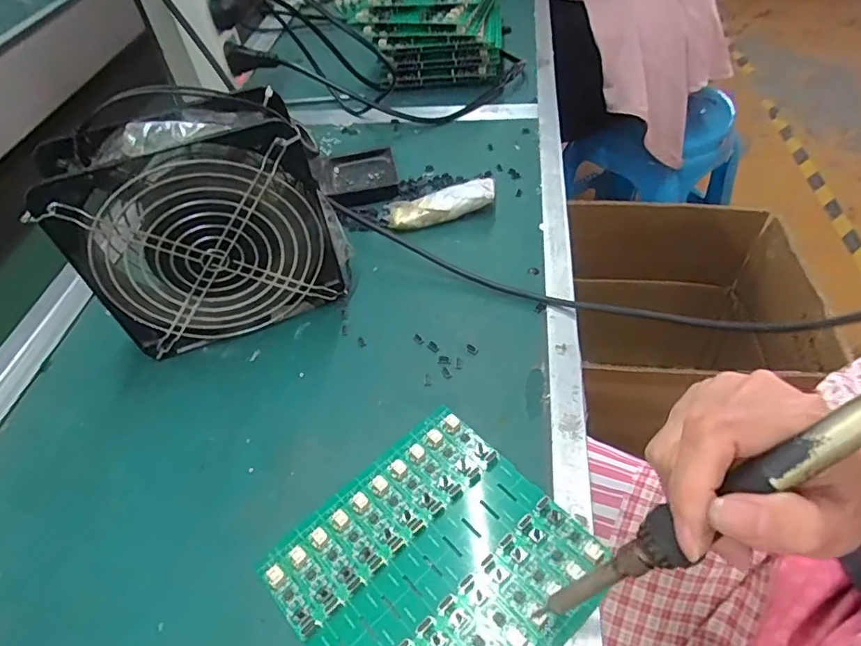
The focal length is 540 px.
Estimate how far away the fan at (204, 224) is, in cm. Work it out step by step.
Edges: (20, 220), (301, 128)
Real size ≈ 19.9 cm
Apparent size = √((301 - 20)² + (220 - 128)²) = 296 px
Depth = focal length × real size / apparent size = 540 × 19.9 / 296 = 36.3 cm
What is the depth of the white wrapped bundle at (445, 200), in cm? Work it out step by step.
Edges: (382, 218), (495, 186)
Real size ≈ 10.1 cm
Apparent size = √((495 - 382)² + (218 - 186)²) = 117 px
Depth = focal length × real size / apparent size = 540 × 10.1 / 117 = 46.6 cm
